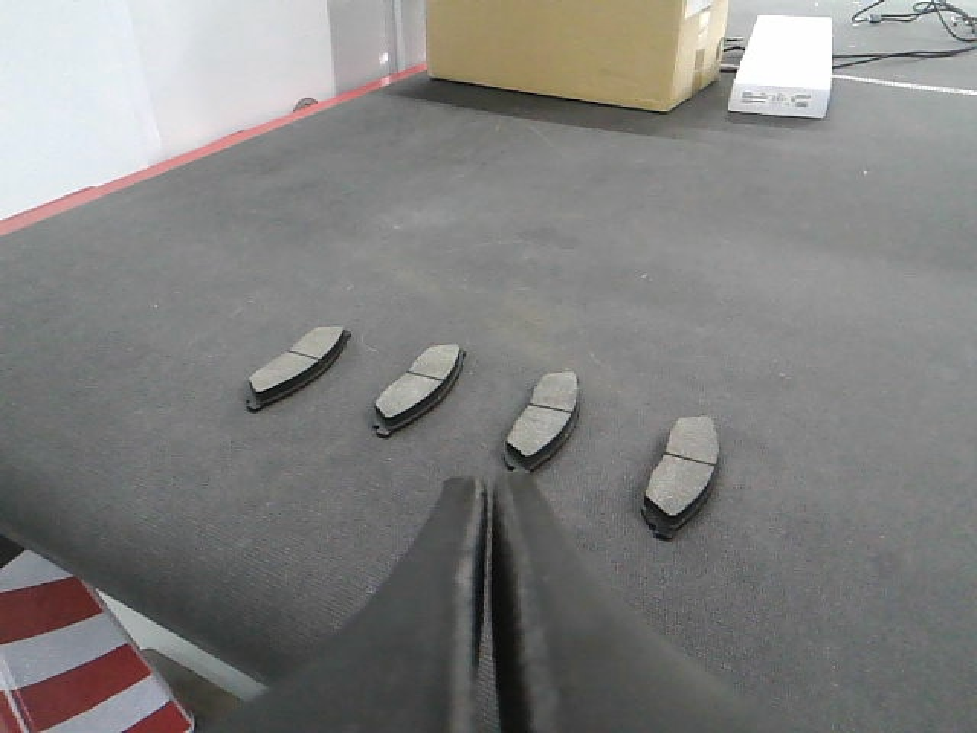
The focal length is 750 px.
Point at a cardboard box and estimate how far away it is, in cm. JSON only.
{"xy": [643, 54], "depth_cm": 114.6}
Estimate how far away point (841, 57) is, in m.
1.473
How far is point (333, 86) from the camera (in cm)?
132.4
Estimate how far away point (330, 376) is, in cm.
59.5
